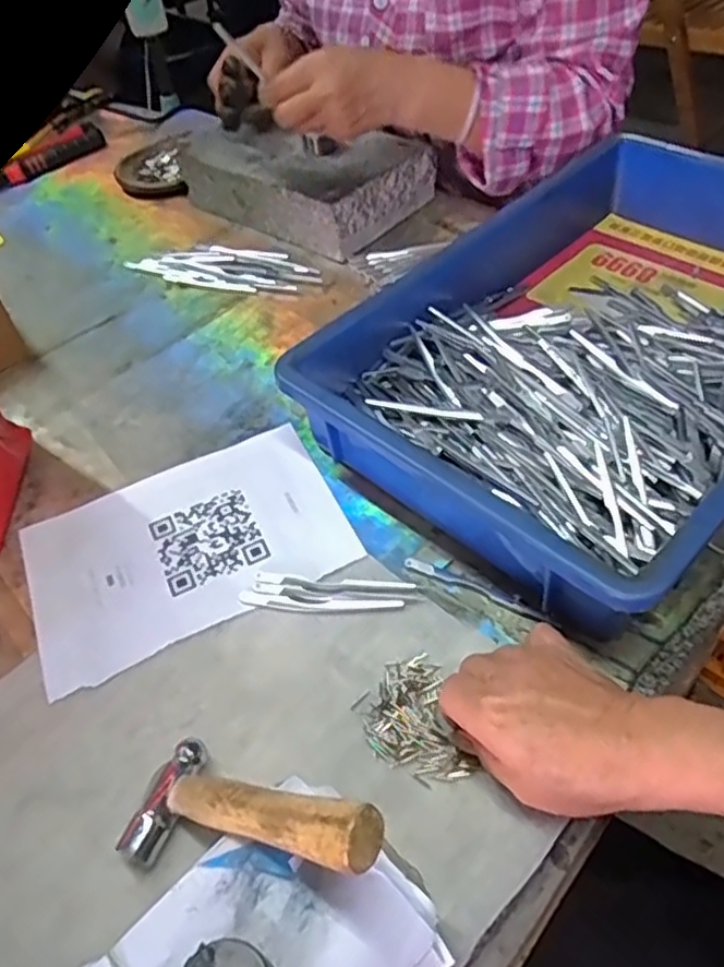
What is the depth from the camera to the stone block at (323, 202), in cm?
77.2
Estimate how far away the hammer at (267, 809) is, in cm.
32.5
